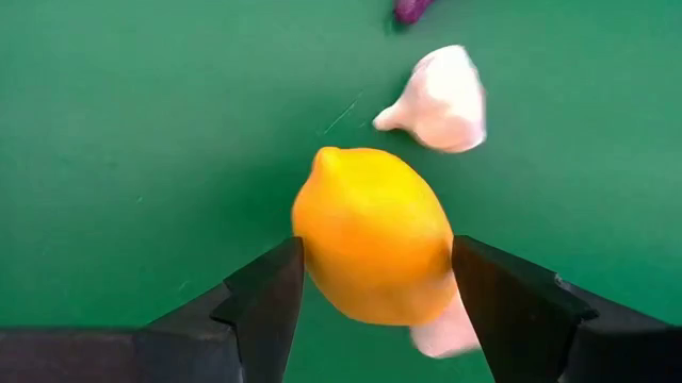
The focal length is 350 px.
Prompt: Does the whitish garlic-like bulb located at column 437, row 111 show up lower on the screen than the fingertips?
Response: no

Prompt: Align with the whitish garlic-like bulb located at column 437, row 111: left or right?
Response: right

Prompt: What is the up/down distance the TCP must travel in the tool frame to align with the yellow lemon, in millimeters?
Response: 12 mm up

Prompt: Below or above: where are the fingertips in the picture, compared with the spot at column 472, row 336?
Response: above

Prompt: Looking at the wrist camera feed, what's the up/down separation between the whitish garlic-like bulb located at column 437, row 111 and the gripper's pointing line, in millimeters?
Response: 42 mm up

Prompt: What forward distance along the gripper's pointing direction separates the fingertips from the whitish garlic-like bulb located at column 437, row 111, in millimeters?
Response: 21 mm

